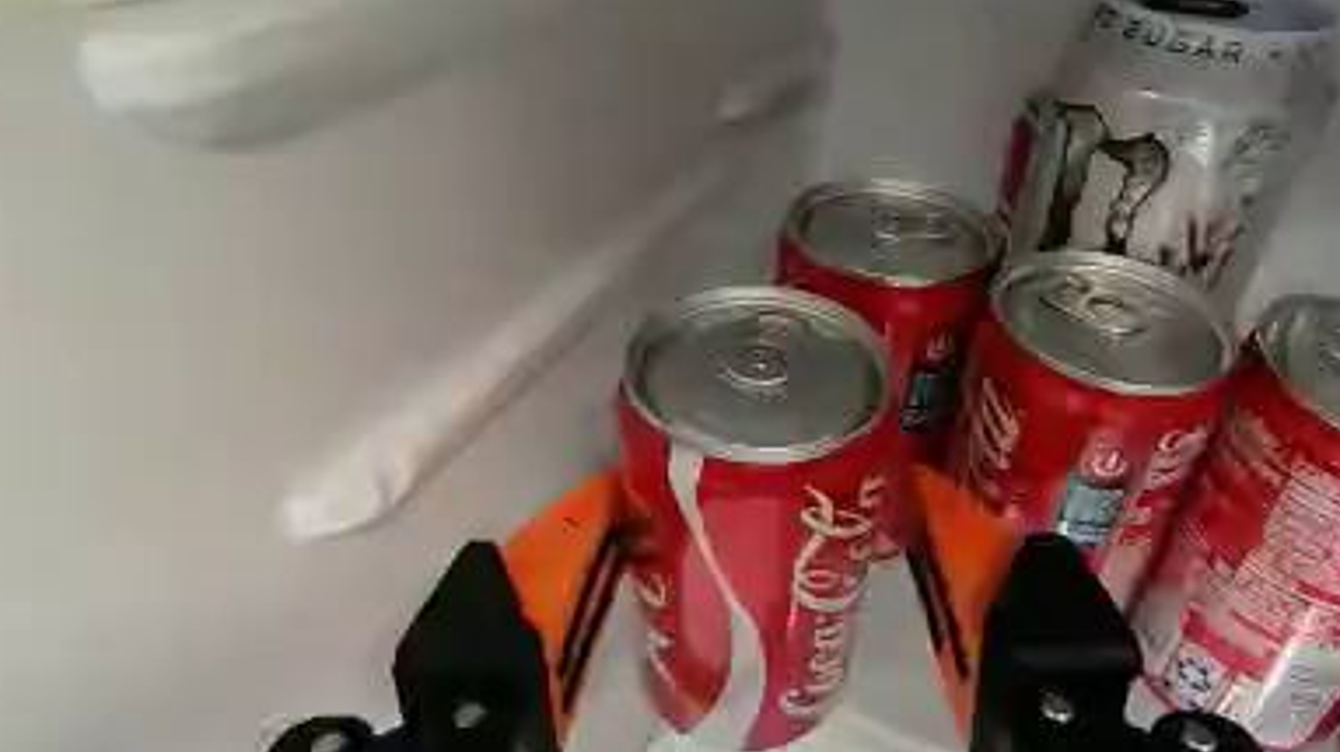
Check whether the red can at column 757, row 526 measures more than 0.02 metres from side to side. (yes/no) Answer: yes
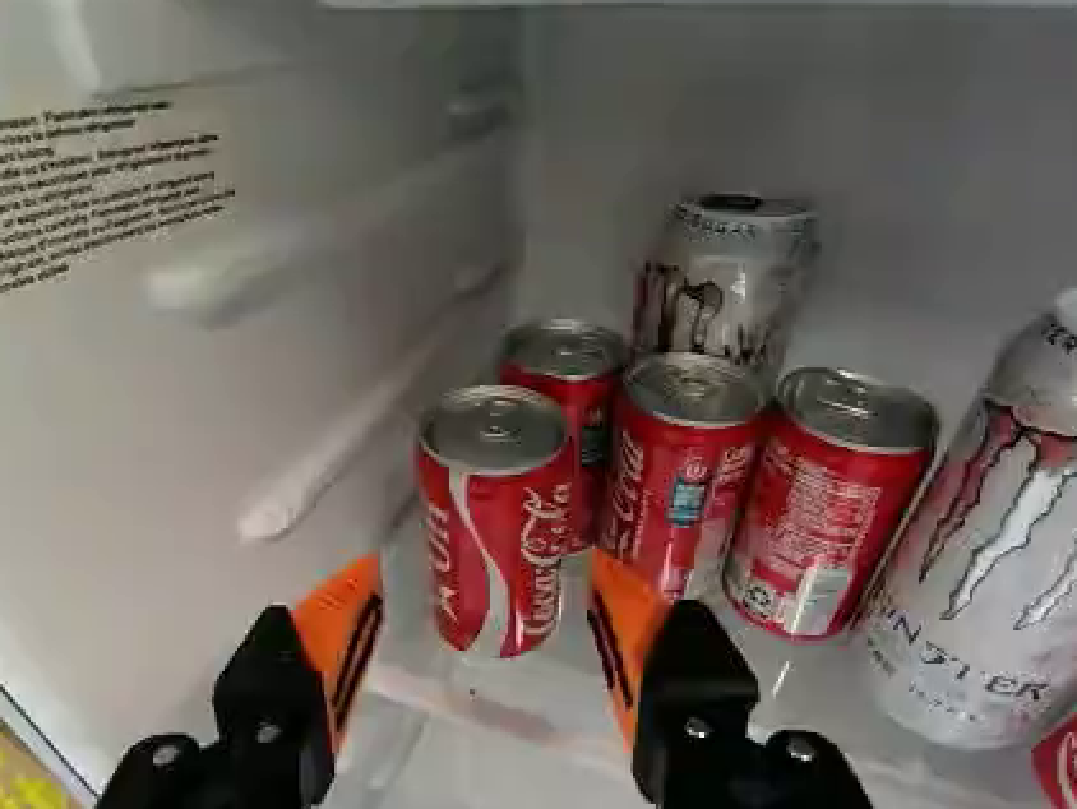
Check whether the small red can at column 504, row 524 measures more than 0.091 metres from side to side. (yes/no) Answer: no
